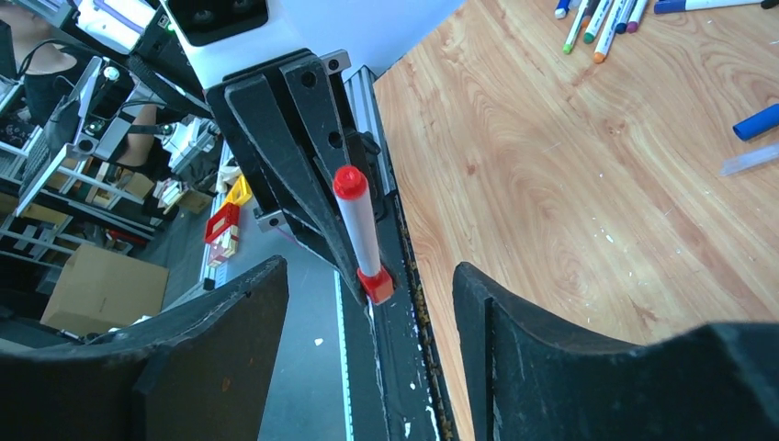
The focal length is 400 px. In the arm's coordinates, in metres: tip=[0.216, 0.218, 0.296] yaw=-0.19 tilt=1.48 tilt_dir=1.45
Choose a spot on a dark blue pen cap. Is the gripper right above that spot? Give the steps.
Dark blue pen cap: pixel (755, 124)
Spot straight below the gripper: (369, 265)
Gap right in the picture ~ 0.182 m
Gap up in the picture ~ 0.171 m
Picture right, in the arm's axes = (cos(yaw), sin(yaw)) = (cos(-0.19), sin(-0.19)) = (0.982, -0.189)
Picture up, in the arm's axes = (-sin(yaw), cos(yaw)) = (0.189, 0.982)
Move = gap right * picture right + gap up * picture up = 0.182 * (0.982, -0.189) + 0.171 * (0.189, 0.982) = (0.211, 0.134) m
Target = tip + move = (0.216, 0.218) + (0.211, 0.134) = (0.427, 0.352) m
Distance to move = sqrt(0.211**2 + 0.134**2) = 0.250 m
Lined up (within 0.02 m)? 0.250 >= 0.02, so no
